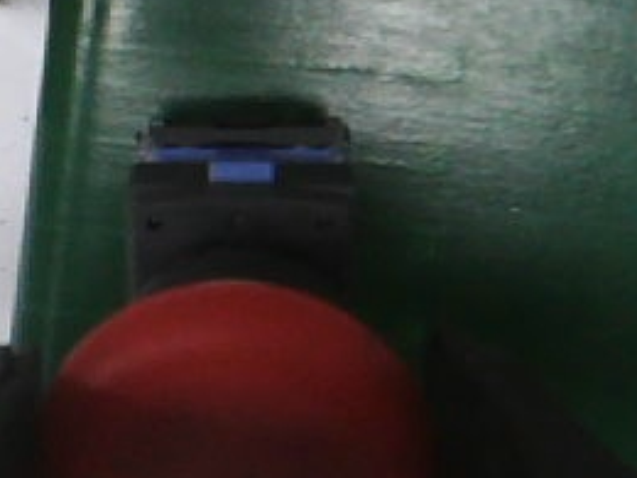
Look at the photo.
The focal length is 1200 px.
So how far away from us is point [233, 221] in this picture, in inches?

It's roughly 5.8in from the lens.

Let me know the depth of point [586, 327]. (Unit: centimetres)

The camera is 20.2cm from point [586, 327].

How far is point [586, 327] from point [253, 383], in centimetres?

approx 10.2cm

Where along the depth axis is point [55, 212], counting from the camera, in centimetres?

I'd estimate 19.5cm.

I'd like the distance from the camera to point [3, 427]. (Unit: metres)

Roughly 0.107m.

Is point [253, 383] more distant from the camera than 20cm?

No

